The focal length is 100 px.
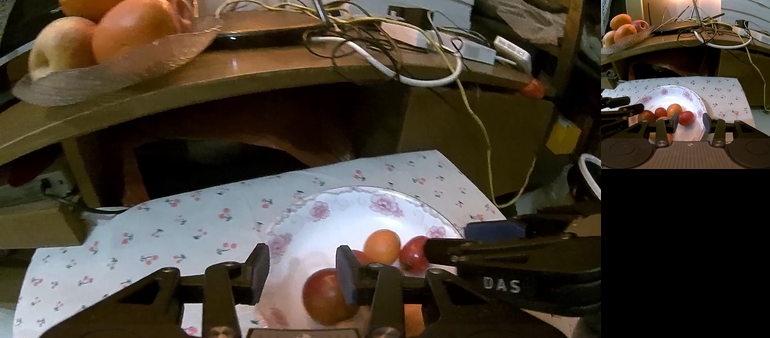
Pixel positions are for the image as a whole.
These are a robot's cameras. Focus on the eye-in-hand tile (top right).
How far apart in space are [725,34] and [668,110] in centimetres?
31.7

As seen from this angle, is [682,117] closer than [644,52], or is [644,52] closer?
[682,117]

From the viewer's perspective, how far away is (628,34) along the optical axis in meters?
0.226

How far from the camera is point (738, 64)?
0.260 meters

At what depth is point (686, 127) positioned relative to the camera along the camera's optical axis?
0.605 ft

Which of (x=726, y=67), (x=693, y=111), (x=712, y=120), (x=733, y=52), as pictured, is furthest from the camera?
(x=726, y=67)

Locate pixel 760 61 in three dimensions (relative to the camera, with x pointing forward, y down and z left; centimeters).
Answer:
(23.0, -7.7, -23.3)

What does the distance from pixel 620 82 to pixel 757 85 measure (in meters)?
0.545

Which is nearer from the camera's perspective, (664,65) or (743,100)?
(743,100)

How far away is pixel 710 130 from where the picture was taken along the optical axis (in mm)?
87

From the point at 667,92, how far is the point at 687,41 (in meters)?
0.143

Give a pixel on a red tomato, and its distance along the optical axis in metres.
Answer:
(686,117), 0.178 metres

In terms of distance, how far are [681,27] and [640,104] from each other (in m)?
0.303

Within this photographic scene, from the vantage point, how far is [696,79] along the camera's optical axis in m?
0.299

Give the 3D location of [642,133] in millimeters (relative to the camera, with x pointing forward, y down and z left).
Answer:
(62, 37, 34)

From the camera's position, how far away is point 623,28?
21.2 cm

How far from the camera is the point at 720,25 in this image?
0.465 meters

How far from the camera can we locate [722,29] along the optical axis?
0.400 meters
